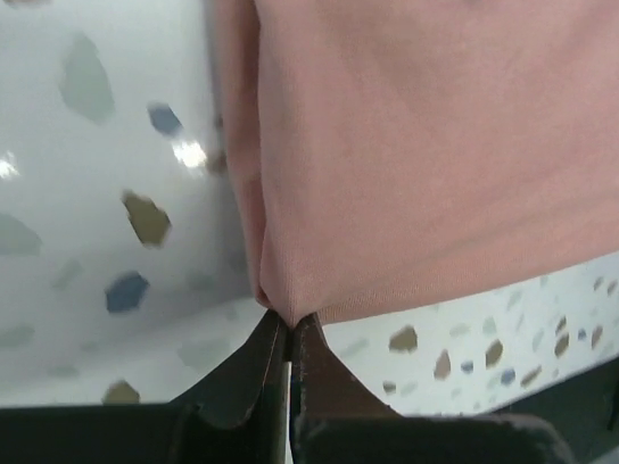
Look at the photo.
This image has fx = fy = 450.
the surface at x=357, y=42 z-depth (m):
0.133
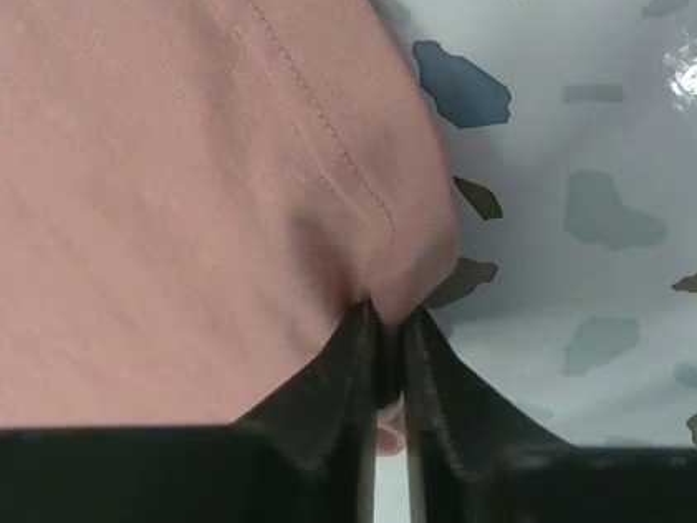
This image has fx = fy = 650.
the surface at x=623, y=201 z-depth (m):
0.121
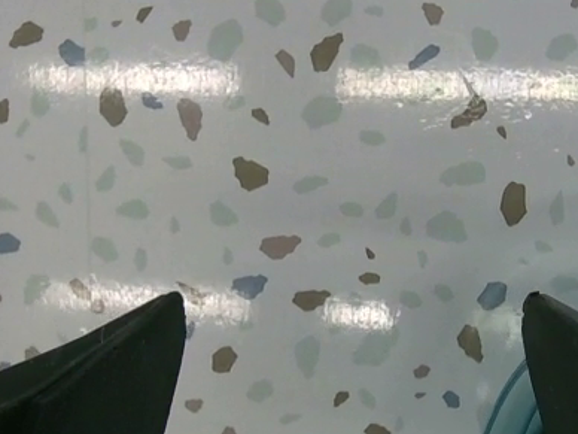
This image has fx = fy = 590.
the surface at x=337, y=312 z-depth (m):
0.292
